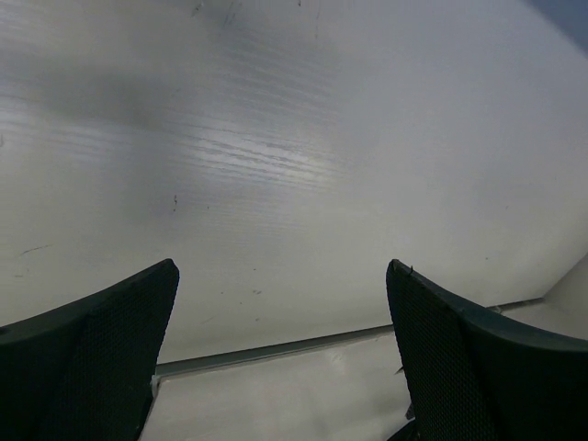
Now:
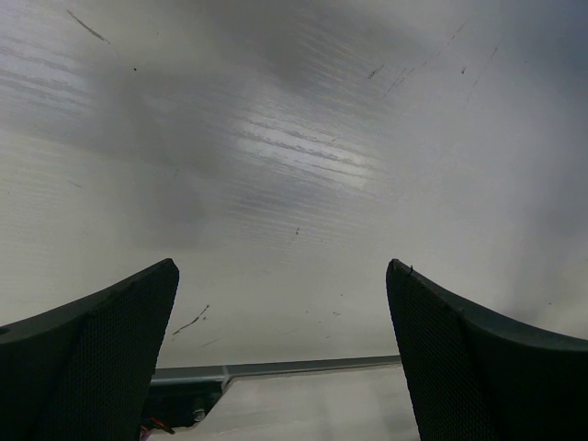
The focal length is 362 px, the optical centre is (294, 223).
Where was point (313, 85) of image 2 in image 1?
[130, 26]
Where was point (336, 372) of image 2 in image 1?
[280, 358]
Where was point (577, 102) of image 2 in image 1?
[435, 33]
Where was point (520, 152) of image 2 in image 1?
[394, 90]
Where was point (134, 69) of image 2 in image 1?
out of view
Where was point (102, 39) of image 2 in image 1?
out of view
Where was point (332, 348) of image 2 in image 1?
[267, 332]
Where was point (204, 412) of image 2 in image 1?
[142, 422]
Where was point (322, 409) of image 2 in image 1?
[280, 402]
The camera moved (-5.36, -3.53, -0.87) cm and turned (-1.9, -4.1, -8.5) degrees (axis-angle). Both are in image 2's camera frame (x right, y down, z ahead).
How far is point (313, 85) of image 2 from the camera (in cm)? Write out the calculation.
In image 1: (130, 26)
Lens distortion: small
Without the rotation = (130, 26) rotated by (1.9, 4.1, 8.5) degrees = (189, -5)
Shift in x = 189 − 313 = -124 px
Pixels from centre = 189 − 294 = -105 px
Depth = (focal length × move right − pixels from centre × move ahead) / shift = (362 × (-5.36) − (-105) × (-0.87)) / (-124) = (-1940.32 − 91.35) / (-124) = -2031.67 / (-124) = 16.4 cm
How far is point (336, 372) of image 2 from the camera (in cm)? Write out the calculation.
In image 1: (280, 358)
Lens distortion: small
Without the rotation = (280, 358) rotated by (1.9, 4.1, 8.5) degrees = (287, 343)
Shift in x = 287 − 336 = -49 px
Pixels from centre = 287 − 294 = -7 px
Depth = (focal length × move right − pixels from centre × move ahead) / shift = (362 × (-5.36) − (-7) × (-0.87)) / (-49) = (-1940.32 − 6.09) / (-49) = -1946.41 / (-49) = 39.7 cm
